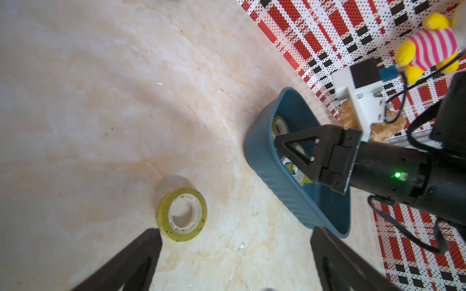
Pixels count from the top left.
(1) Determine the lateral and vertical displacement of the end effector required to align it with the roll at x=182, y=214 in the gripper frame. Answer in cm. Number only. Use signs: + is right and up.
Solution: -5.7, -5.6
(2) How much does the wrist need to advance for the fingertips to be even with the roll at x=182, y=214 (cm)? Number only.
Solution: 6.4
